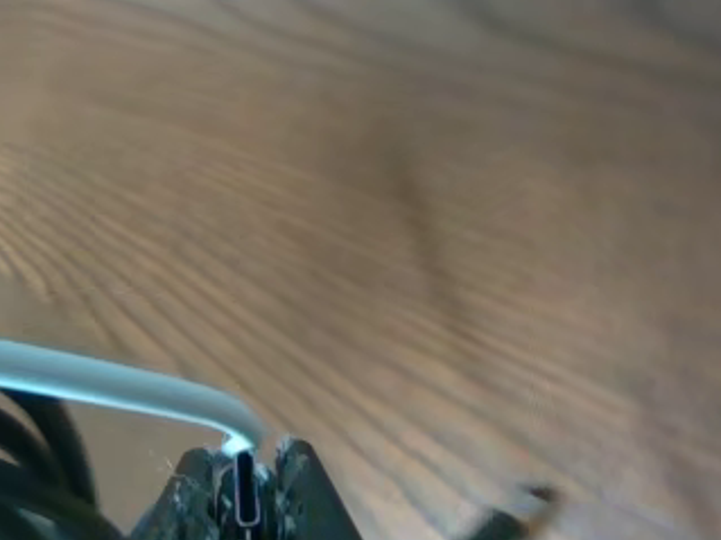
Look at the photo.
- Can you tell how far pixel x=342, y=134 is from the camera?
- 0.379 metres
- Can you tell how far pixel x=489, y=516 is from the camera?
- 0.292 metres
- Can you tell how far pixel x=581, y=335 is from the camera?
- 0.293 metres
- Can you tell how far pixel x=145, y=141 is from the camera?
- 0.465 metres
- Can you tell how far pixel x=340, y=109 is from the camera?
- 0.384 metres
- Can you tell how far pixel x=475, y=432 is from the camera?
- 0.304 metres
